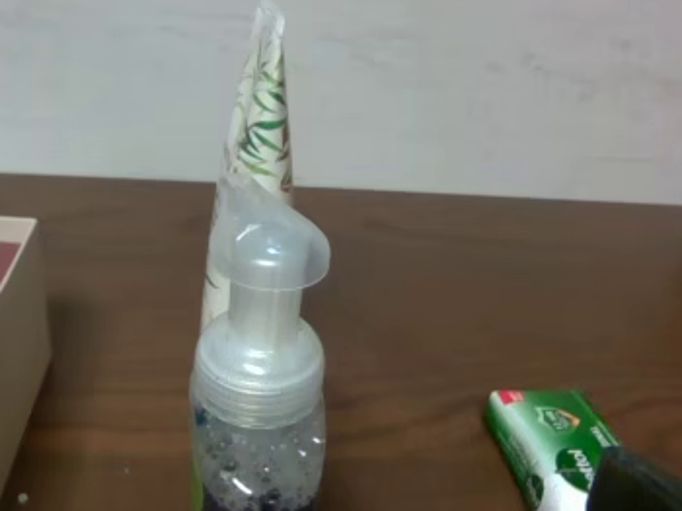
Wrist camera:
Prompt: If the green packet stays put, which way does the bottle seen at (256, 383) go to reach it, right or left?
Response: right

Prompt: Seen from the camera, does the bottle have to move closer or farther to get over to the green packet?
Response: farther

